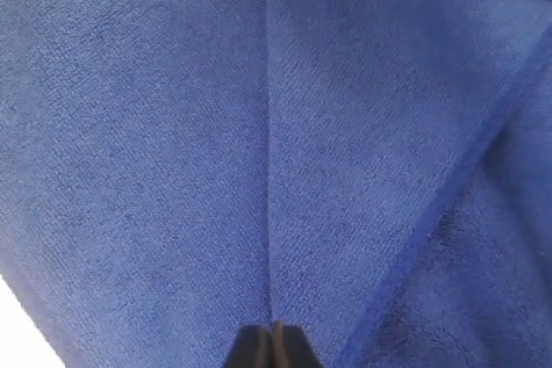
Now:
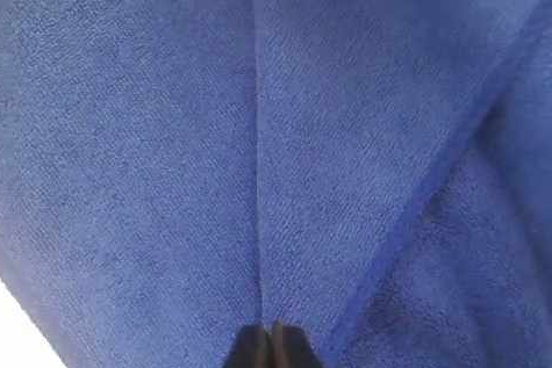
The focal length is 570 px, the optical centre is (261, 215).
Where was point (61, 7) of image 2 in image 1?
[78, 33]
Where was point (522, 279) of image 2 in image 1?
[530, 301]
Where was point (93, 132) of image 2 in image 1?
[108, 154]
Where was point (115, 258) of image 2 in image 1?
[128, 277]
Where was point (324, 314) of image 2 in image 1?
[334, 335]
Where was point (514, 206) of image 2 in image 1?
[522, 229]
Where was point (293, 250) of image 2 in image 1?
[303, 271]
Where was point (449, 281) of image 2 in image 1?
[457, 303]
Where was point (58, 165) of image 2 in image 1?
[74, 186]
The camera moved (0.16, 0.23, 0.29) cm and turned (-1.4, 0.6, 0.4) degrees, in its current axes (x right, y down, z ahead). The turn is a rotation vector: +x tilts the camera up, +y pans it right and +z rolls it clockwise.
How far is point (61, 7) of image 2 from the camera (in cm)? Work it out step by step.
In image 1: (78, 33)
Lens distortion: small
Without the rotation = (78, 33) rotated by (1.4, -0.6, -0.4) degrees = (69, 18)
Parallax in y = 18 - 7 = 11 px
Pixels from centre = 18 - 215 = -197 px
Depth = (focal length · move down - pixels from centre · move ahead) / parallax = (570 · 0.23 - (-197) · 0.29) / 11 = (131.1 - (-57.13)) / 11 = 188.23 / 11 = 17.1 cm
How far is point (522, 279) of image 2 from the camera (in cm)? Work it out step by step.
In image 1: (530, 301)
Lens distortion: small
Without the rotation = (530, 301) rotated by (1.4, -0.6, -0.4) degrees = (522, 285)
Parallax in y = 285 - 279 = 6 px, too small to triangulate
Estimated depth ≈ 17.6 cm
